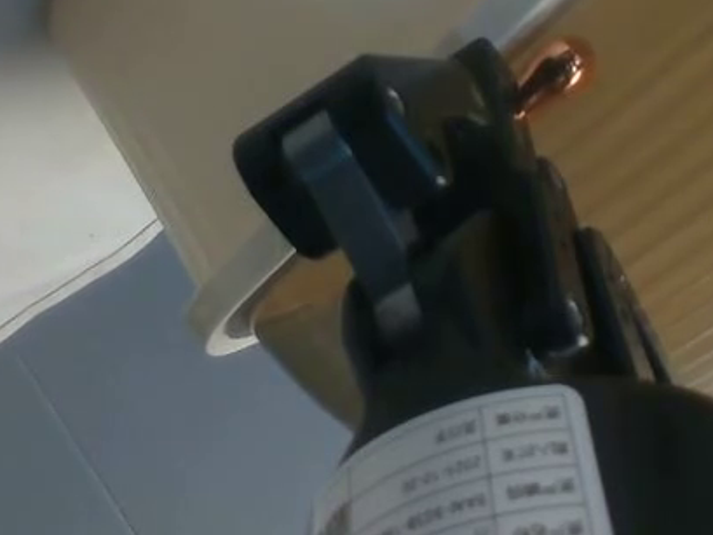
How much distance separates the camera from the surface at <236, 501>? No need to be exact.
149 cm.

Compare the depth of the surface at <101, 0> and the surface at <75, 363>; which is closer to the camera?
The surface at <101, 0>.

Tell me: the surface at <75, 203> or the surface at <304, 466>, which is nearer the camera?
The surface at <75, 203>.

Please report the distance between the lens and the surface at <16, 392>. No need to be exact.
152 cm.

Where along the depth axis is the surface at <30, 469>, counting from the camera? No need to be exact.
152 cm.

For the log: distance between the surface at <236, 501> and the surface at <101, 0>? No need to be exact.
123 cm.

